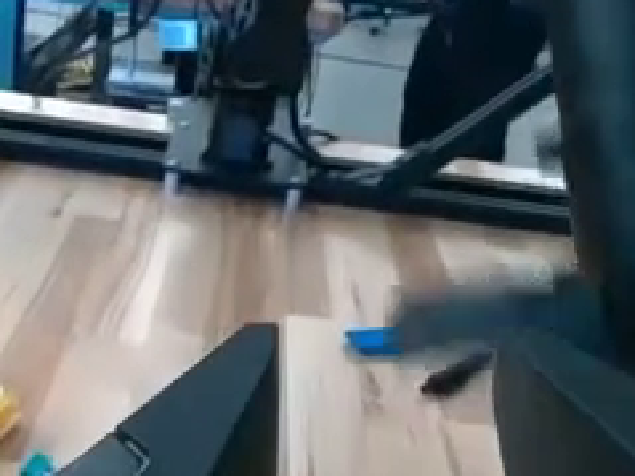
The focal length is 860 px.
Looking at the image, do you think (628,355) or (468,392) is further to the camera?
(468,392)

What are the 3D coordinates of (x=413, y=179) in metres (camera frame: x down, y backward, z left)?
(-0.054, -0.791, -0.088)

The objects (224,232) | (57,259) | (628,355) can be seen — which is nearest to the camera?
(628,355)

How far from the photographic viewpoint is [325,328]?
0.587 m

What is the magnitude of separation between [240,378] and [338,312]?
0.525m

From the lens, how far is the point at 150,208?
70.8 cm

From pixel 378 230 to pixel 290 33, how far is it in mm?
183

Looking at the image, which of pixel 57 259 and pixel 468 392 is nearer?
pixel 468 392

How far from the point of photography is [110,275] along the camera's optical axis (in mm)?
601

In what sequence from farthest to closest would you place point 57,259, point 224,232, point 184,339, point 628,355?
point 224,232 > point 57,259 > point 184,339 > point 628,355

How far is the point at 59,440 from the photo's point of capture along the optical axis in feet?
1.449

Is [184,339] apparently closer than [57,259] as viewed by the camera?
Yes

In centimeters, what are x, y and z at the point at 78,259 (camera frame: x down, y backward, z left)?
(1.5, -61.4, 17.0)

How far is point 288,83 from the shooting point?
752mm

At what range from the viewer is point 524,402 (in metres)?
0.096

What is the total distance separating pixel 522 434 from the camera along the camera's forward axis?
0.096 metres

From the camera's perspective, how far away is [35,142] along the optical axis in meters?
0.760

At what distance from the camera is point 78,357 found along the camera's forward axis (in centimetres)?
50.8

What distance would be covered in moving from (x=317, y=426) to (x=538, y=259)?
33.7 cm

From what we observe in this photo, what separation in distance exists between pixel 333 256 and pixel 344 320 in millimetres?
99

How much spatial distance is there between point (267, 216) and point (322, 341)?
0.195 metres

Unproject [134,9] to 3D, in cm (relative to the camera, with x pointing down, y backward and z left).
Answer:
(-45.4, -170.0, 36.4)

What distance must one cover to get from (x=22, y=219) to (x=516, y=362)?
609 millimetres
